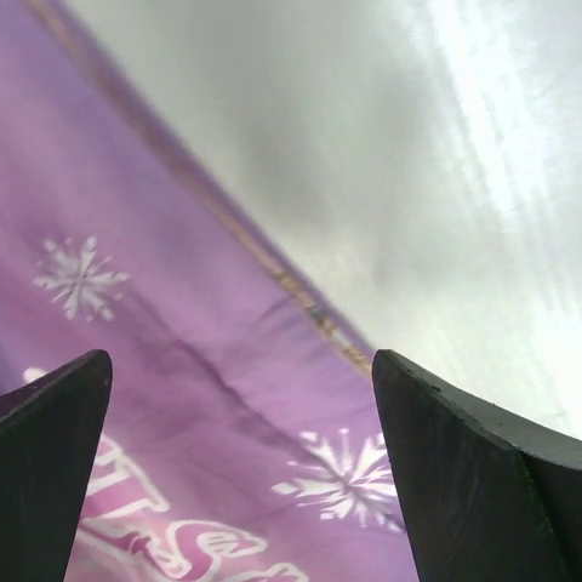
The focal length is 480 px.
Would you say the white snowflake near (86, 287) is left or right of the gripper?
Answer:
Left
how far in front of the tool tip is the white snowflake near (86, 287), along the approach
Answer:
3.8 centimeters
